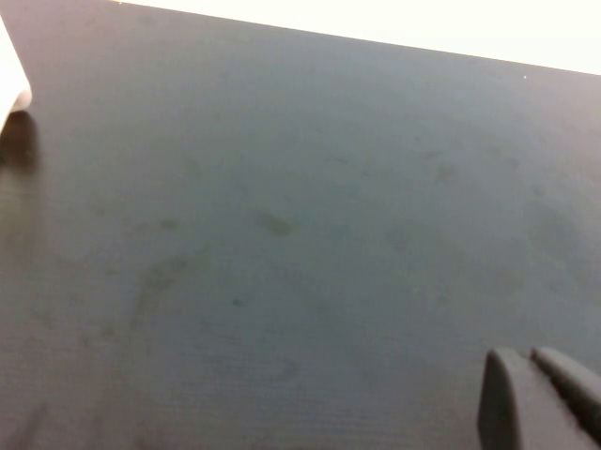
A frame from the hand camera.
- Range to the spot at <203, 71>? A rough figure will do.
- The camera is 0.45 m from the spot at <203, 71>.
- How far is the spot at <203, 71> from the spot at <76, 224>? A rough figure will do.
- About 0.20 m.
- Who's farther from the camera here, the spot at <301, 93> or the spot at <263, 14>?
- The spot at <263, 14> is the more distant one.
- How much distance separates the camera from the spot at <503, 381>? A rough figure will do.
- 0.10 m from the camera.
